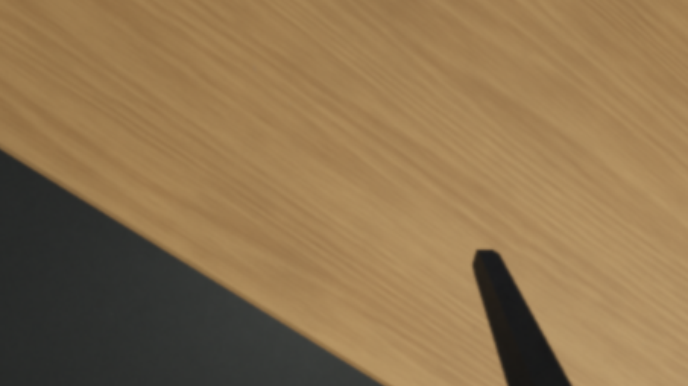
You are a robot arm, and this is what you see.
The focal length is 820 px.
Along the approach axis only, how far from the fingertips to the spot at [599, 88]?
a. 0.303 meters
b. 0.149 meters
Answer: b
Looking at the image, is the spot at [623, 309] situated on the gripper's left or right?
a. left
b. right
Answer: b
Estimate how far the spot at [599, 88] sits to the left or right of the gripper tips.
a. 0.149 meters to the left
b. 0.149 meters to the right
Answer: b
